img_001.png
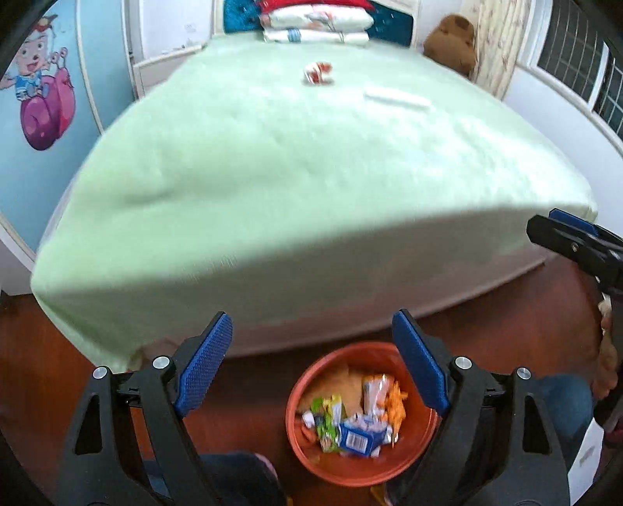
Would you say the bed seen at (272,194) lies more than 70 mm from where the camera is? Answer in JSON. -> {"estimate": true}
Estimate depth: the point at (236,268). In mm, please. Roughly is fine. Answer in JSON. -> {"estimate_mm": 146}
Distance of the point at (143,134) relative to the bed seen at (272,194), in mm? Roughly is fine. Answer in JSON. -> {"estimate_mm": 198}
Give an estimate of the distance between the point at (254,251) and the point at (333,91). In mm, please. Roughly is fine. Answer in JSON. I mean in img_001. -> {"estimate_mm": 294}
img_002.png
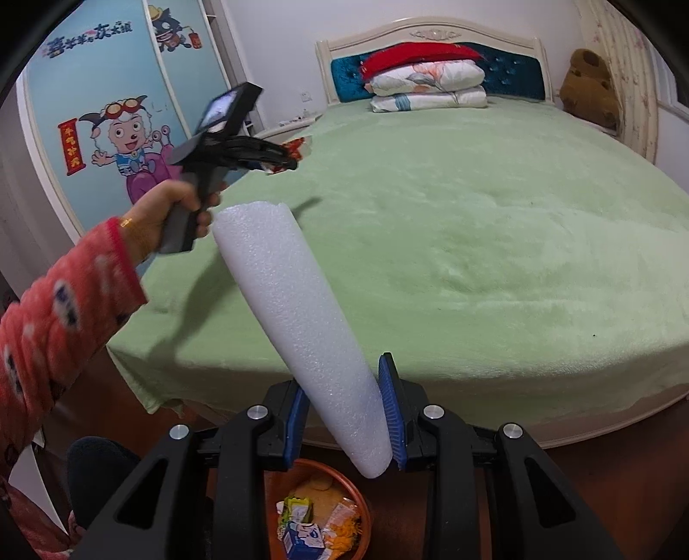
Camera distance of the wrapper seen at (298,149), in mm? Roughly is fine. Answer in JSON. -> {"estimate_mm": 281}
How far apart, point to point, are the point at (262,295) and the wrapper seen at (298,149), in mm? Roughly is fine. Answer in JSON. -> {"estimate_mm": 271}
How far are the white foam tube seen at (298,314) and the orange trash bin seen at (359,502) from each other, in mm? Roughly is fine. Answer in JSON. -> {"estimate_mm": 361}
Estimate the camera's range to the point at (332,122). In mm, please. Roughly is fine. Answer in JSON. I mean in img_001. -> {"estimate_mm": 225}
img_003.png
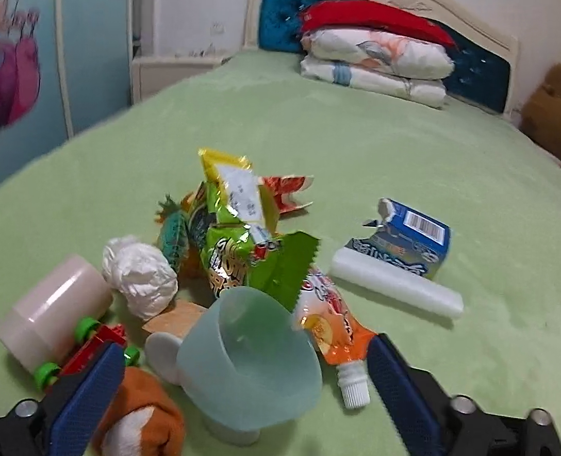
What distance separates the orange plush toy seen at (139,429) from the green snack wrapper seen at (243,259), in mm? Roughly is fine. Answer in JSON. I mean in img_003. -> {"estimate_mm": 96}
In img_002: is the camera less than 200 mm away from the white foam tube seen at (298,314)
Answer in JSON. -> {"estimate": true}
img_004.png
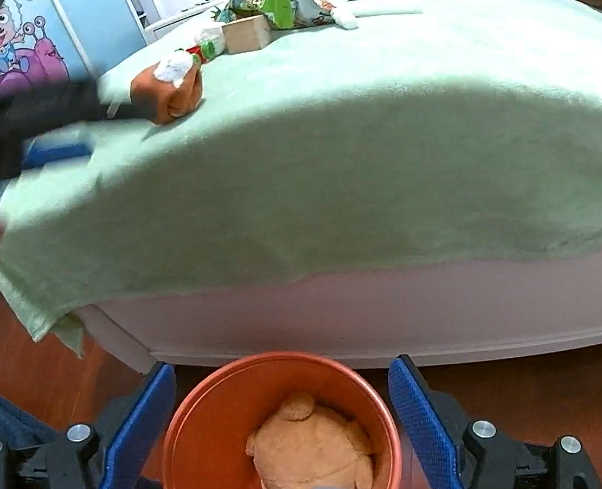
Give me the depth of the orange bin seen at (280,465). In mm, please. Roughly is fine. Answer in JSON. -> {"estimate_mm": 361}
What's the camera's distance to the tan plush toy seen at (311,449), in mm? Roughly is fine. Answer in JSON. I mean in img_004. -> {"estimate_mm": 363}
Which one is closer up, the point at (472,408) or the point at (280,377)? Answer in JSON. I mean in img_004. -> {"estimate": "point at (280,377)"}
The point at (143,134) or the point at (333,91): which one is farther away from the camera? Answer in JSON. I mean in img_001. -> {"estimate": "point at (333,91)"}
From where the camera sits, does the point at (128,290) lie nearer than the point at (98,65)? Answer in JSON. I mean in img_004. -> {"estimate": true}
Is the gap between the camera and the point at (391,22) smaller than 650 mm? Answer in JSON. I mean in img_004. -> {"estimate": true}
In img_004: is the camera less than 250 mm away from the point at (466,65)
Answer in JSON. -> {"estimate": true}
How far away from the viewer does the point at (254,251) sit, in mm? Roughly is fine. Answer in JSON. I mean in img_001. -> {"estimate_mm": 150}
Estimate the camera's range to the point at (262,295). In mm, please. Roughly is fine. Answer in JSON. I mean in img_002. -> {"estimate_mm": 82}
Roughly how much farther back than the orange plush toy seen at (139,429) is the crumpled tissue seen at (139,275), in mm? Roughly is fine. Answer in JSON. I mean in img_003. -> {"estimate_mm": 67}
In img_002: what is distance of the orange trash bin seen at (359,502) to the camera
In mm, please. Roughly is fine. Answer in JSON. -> {"estimate_mm": 302}
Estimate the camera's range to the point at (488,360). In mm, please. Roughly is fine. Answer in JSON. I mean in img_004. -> {"estimate_mm": 497}
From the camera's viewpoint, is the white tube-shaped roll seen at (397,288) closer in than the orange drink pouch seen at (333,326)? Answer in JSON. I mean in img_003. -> {"estimate": false}
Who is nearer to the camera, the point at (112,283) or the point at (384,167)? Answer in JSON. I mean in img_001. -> {"estimate": "point at (112,283)"}
